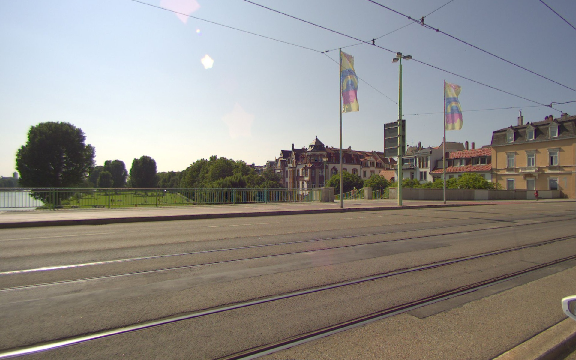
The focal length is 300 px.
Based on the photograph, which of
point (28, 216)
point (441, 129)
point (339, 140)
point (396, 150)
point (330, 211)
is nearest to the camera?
point (28, 216)

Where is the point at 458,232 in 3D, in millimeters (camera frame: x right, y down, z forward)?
(4981, 1429, 8742)

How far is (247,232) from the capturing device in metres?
9.00

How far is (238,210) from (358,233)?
26.3ft

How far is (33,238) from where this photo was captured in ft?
26.1

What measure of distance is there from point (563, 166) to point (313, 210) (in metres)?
43.5

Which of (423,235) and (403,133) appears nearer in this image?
(423,235)

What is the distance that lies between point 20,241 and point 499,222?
15327mm

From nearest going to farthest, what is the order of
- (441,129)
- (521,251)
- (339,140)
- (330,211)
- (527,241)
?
(521,251) < (527,241) < (330,211) < (339,140) < (441,129)

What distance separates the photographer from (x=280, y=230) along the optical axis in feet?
28.1

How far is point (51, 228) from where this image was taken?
982 centimetres

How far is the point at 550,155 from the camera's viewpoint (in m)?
42.4

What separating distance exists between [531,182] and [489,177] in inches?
247

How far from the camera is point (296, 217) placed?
1333 centimetres

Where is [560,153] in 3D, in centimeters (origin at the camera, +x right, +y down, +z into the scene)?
(3771, -388, 4114)

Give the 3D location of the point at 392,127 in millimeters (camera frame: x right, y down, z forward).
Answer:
(7854, -4078, 22675)

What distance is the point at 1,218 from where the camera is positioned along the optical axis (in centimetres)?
1088

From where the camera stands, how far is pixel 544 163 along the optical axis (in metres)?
42.7

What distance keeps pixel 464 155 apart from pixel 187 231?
5909 cm

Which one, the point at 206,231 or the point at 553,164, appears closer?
the point at 206,231

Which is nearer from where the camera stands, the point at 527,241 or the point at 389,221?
the point at 527,241

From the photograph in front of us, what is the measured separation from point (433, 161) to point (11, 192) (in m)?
64.6

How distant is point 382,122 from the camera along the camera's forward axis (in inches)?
917
